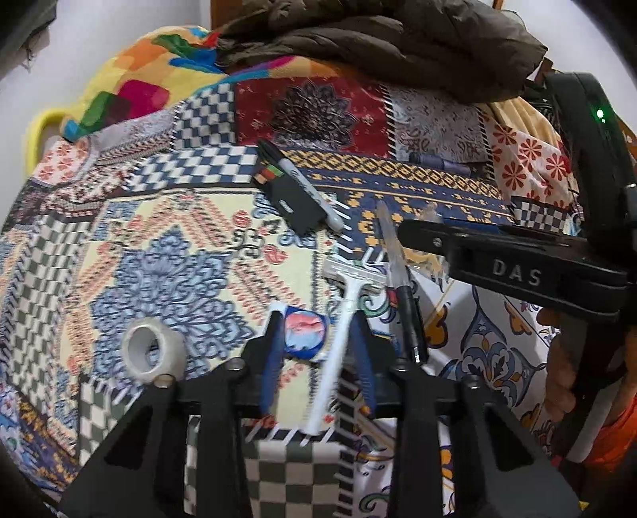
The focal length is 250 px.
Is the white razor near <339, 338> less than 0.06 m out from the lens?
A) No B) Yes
A

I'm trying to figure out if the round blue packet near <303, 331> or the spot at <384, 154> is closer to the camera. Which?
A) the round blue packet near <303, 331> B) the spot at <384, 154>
A

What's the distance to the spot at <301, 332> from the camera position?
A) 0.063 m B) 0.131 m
B

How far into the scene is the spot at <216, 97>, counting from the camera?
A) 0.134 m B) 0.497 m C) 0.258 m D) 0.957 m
C

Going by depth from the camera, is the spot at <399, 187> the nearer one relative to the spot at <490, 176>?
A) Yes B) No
A

